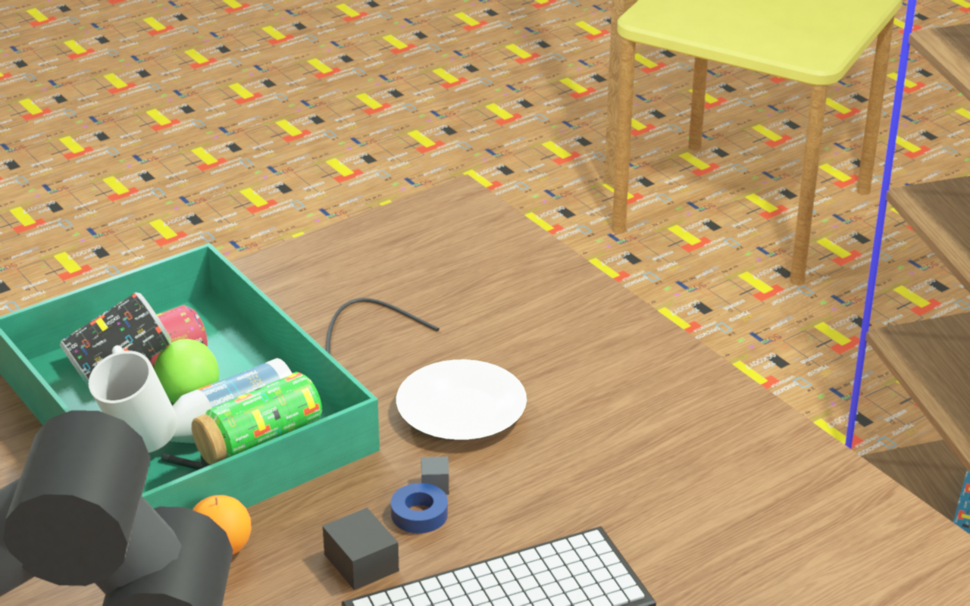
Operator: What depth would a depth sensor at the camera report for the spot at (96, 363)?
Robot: 2.16 m
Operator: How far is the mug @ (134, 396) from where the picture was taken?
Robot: 2.04 m
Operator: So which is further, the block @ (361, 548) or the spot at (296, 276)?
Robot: the spot at (296, 276)
